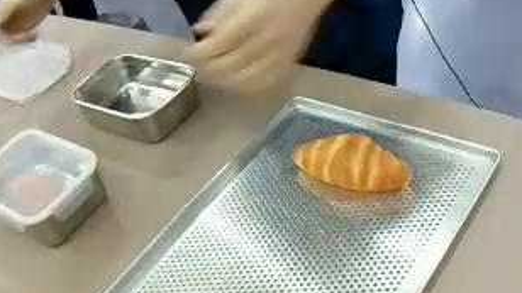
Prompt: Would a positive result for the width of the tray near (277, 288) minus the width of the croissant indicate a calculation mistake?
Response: no

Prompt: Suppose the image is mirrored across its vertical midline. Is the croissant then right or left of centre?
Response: left

